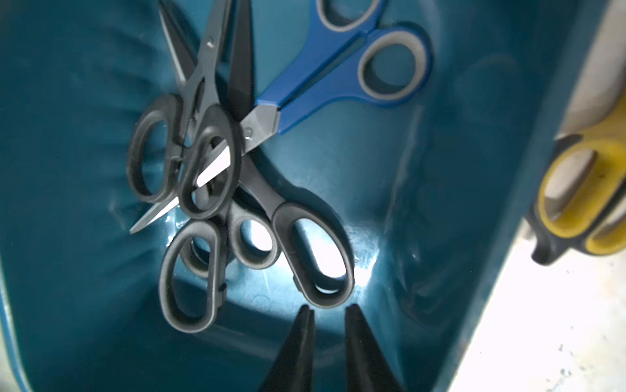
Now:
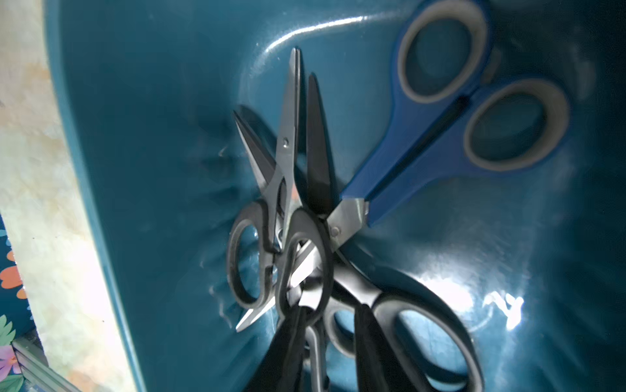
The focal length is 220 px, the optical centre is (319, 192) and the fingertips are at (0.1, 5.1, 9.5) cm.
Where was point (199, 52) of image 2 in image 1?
out of view
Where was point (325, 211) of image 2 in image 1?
[241, 116]
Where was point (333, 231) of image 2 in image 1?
[245, 132]
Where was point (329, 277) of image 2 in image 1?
[235, 174]
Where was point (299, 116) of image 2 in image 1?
[228, 17]
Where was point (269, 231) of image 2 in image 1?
[181, 127]
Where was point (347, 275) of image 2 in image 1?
[254, 181]
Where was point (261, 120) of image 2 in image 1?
[190, 17]
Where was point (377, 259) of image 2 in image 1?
[284, 174]
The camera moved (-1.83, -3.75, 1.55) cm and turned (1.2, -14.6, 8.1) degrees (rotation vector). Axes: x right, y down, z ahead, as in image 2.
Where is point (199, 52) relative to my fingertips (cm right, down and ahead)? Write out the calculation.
Same point in image 1: out of view, so can't triangulate
Estimated depth ≈ 8.7 cm
Right of the camera ≈ -4.8 cm
Down from the camera ≈ -5.2 cm
Offset = (right, down, depth) - fingertips = (-4.8, -5.2, 8.7) - (0.1, 5.1, 9.5) = (-4.9, -10.3, -0.8) cm
Between the fingers? no
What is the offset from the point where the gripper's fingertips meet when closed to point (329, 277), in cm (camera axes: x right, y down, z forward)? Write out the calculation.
Same point in image 1: (235, 174)
Lens distortion: small
Corrected for the turn = (235, 174) rotated by (-1.2, 14.6, -8.1) degrees = (293, 187)
Shift in y = 187 - 277 = -90 px
Pixels from centre = 187 - 192 = -5 px
Depth = (focal length · move down - pixels from centre · move ahead) / shift = (220 · (-3.75) - (-5) · 1.55) / (-90) = (-825 - (-7.75)) / (-90) = -817.25 / (-90) = 9.1 cm
Right of the camera ≈ 0.4 cm
Down from the camera ≈ 3.3 cm
Offset = (right, down, depth) - fingertips = (0.4, 3.3, 9.1) - (0.1, 5.1, 9.5) = (0.3, -1.8, -0.4) cm
Between the fingers? maybe
